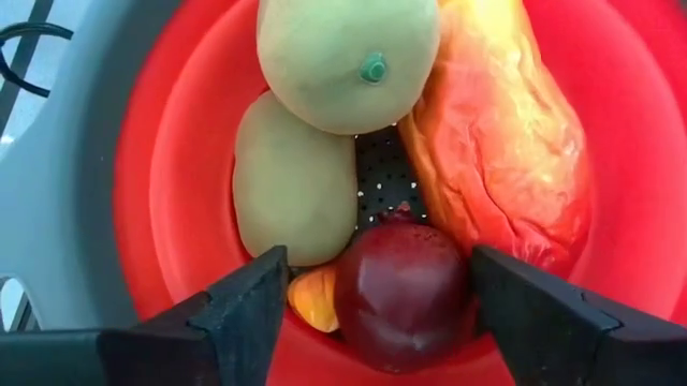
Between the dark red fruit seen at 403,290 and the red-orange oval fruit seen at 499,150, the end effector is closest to the dark red fruit.
